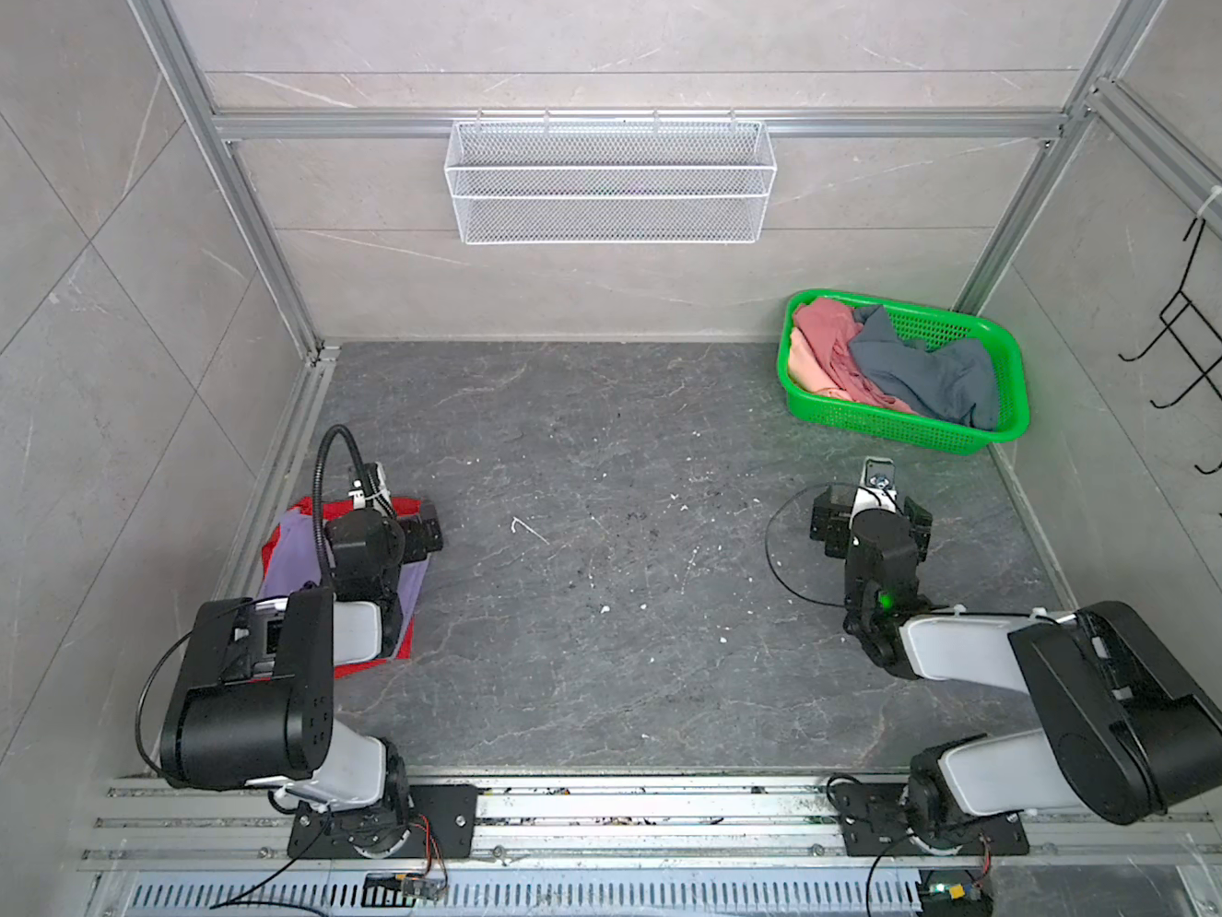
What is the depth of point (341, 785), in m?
0.569
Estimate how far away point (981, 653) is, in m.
0.568
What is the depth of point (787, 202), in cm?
105.1
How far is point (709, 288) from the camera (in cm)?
118.1
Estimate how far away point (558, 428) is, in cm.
110.4
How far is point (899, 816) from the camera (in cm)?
74.8
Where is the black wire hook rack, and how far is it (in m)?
(1198, 336), 0.763 m
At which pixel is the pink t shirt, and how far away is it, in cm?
(822, 358), 105.9 cm
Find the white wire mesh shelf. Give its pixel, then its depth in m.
(495, 189), 0.895 m
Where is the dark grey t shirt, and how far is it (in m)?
(955, 382), 1.080 m
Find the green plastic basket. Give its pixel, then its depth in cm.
(915, 323), 115.9 cm
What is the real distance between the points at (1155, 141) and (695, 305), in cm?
65.1
